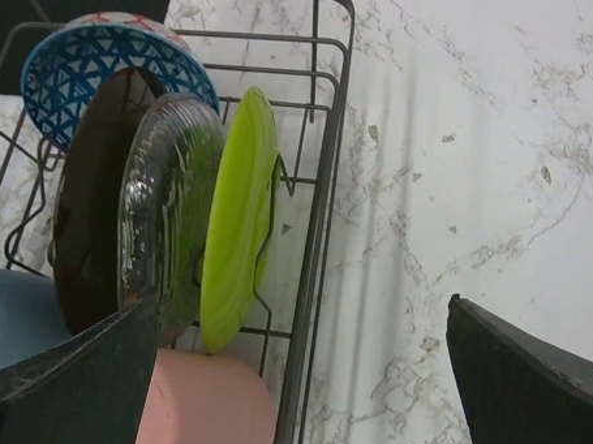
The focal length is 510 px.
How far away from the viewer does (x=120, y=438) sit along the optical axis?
0.389 ft

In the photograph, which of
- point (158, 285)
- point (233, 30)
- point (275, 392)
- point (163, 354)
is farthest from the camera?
point (233, 30)

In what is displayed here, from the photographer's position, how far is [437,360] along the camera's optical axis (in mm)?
326

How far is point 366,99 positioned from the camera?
1.316 ft

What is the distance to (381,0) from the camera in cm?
43.4

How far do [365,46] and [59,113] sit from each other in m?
0.238

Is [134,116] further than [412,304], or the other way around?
[412,304]

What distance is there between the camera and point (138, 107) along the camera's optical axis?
0.259m

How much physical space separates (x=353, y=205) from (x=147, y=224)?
177 mm

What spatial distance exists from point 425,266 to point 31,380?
29.4cm

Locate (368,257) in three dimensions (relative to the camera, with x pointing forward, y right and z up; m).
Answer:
(0.356, 0.050, -0.025)

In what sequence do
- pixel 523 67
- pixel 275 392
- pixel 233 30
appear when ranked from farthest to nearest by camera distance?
pixel 233 30, pixel 523 67, pixel 275 392

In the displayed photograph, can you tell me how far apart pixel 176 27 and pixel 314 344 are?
0.296m

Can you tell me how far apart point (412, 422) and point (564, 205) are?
18.5cm

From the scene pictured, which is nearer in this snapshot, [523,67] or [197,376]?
[197,376]

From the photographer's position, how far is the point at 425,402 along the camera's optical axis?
0.318 metres

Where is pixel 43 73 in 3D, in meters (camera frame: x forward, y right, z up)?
(0.304, -0.149, 0.087)

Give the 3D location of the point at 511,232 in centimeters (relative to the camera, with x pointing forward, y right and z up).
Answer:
(35.1, 15.0, -0.7)

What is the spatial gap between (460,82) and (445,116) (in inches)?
1.31

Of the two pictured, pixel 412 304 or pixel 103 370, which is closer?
pixel 103 370

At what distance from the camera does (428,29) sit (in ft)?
1.374

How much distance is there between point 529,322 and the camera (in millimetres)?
328

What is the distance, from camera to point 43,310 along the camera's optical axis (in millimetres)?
262
